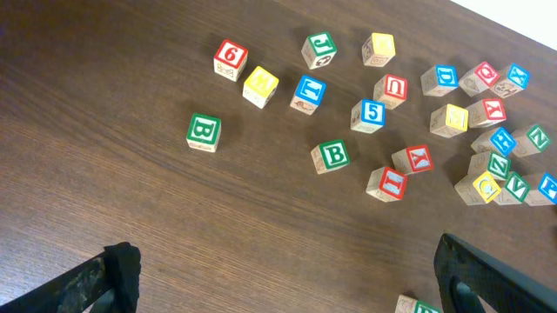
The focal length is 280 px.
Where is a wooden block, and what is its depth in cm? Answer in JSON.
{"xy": [204, 131], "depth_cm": 29.7}
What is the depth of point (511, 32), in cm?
45.9
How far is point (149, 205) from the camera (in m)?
0.299
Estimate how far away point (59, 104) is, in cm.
30.8
